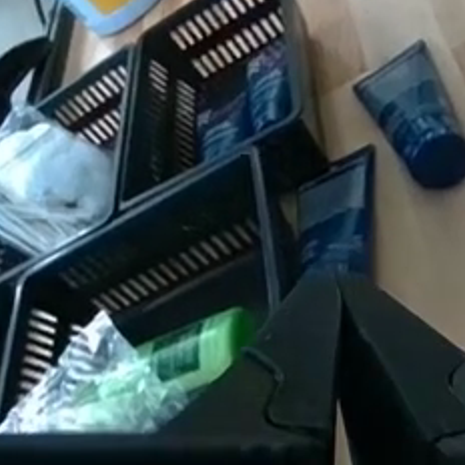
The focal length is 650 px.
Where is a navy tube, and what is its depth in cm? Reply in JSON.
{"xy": [411, 119], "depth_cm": 29.4}
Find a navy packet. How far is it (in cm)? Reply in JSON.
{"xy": [331, 215], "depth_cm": 30.2}
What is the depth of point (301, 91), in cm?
31.2
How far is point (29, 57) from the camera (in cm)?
61.0
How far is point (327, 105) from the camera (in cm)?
37.3
